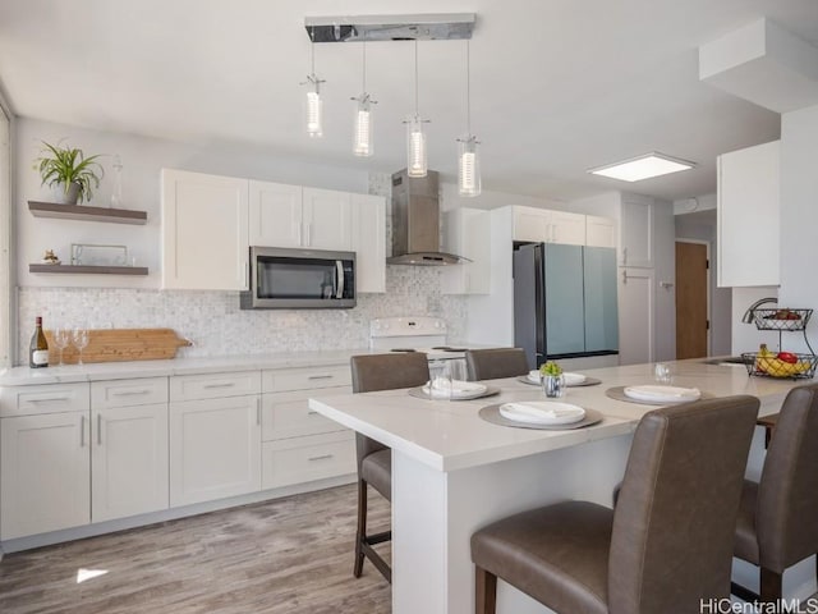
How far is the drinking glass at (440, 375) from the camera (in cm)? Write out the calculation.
Opposite edges: (447, 361), (447, 396)
Actual size ≈ 13.3 cm
Size in pixels = 396 - 361 = 35 px
Focal length ≈ 490 px
Depth = focal length × actual size / size in pixels = 490 × 13.3 / 35 = 186.2 cm
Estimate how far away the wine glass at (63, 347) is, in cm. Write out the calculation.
Opposite edges: (62, 329), (63, 364)
Actual size ≈ 21.6 cm
Size in pixels = √((63 - 62)² + (364 - 329)²) = 35 px
Depth = focal length × actual size / size in pixels = 490 × 21.6 / 35 = 302.4 cm
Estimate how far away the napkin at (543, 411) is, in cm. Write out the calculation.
Opposite edges: (499, 412), (586, 412)
Actual size ≈ 26.0 cm
Size in pixels = 586 - 499 = 87 px
Depth = focal length × actual size / size in pixels = 490 × 26.0 / 87 = 146.4 cm
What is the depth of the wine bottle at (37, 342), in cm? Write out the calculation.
Opposite edges: (38, 316), (38, 368)
Actual size ≈ 29.5 cm
Size in pixels = 368 - 316 = 52 px
Depth = focal length × actual size / size in pixels = 490 × 29.5 / 52 = 278.0 cm
